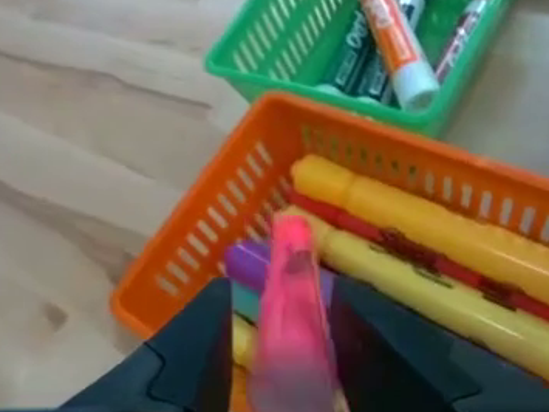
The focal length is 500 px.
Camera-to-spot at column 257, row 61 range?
258 millimetres

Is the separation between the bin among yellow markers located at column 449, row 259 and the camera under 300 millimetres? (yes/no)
Yes

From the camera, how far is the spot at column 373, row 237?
204 millimetres

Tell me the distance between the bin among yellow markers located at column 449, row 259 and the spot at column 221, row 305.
124 millimetres

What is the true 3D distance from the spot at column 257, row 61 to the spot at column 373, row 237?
113 millimetres

